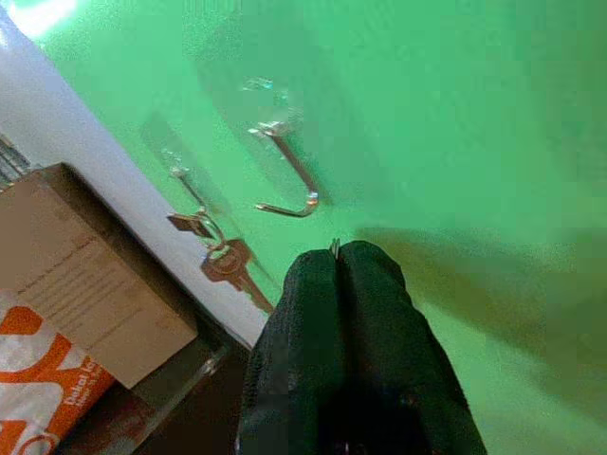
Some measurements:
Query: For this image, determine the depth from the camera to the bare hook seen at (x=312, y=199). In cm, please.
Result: 10.9
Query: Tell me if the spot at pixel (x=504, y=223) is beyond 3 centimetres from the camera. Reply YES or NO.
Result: YES
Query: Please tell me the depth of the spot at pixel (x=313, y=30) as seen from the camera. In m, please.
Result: 0.072
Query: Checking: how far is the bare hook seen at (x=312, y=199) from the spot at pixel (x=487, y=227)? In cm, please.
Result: 4.8
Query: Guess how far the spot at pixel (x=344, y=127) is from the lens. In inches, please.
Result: 3.3
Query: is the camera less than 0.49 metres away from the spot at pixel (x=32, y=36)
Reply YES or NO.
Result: YES
